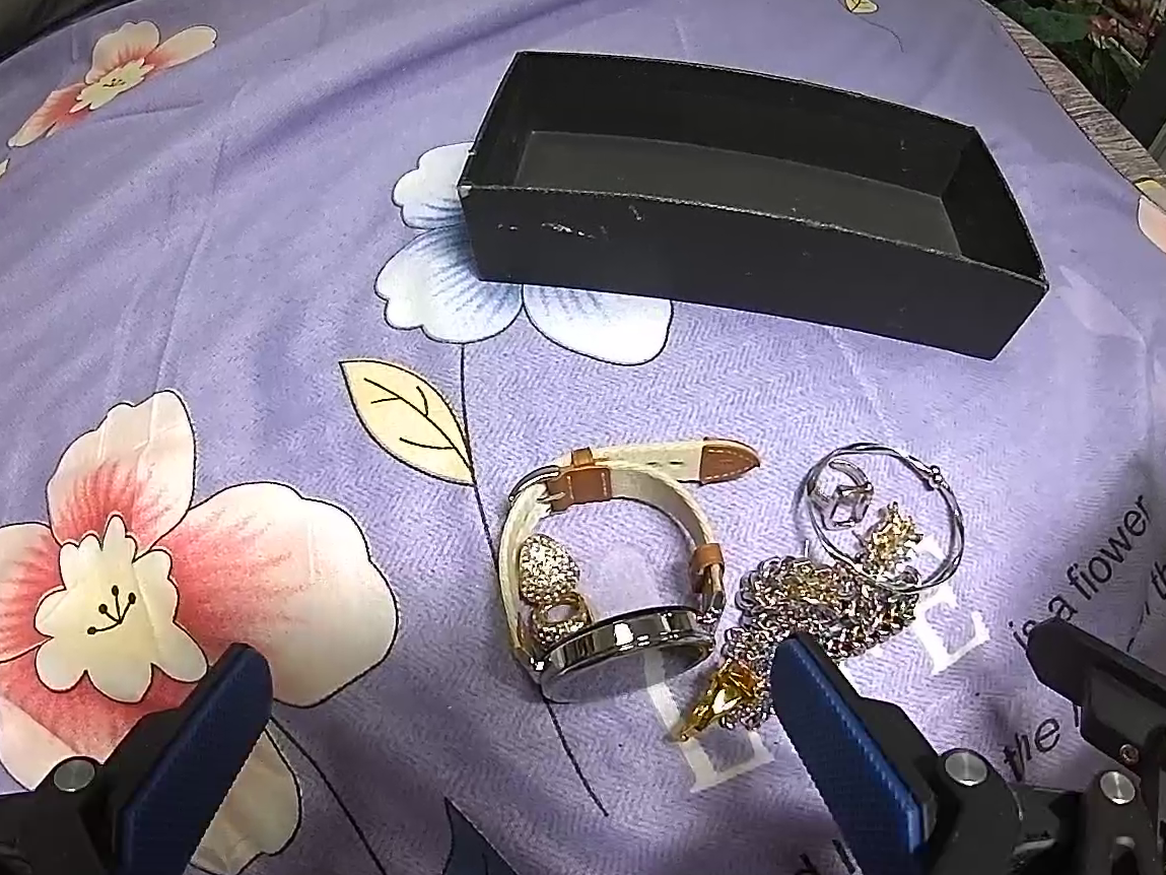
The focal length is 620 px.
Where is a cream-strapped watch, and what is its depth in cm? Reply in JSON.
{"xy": [583, 658], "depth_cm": 12.9}
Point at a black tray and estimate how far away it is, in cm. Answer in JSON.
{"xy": [611, 172], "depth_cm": 22.9}
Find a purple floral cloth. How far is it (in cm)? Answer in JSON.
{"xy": [148, 369], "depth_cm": 20.0}
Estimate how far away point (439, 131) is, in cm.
25.0
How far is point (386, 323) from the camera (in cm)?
20.4
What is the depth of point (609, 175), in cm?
22.8
